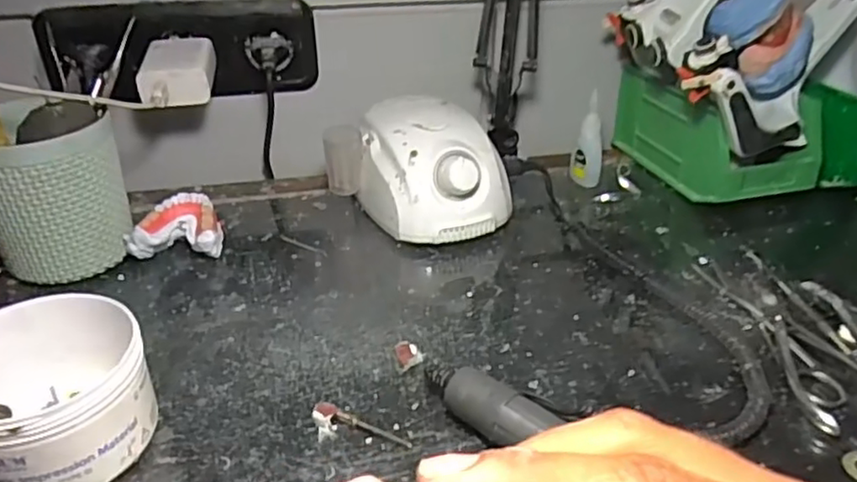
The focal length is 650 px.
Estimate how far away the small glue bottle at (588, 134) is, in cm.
58.7
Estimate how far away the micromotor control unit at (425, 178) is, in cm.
53.8
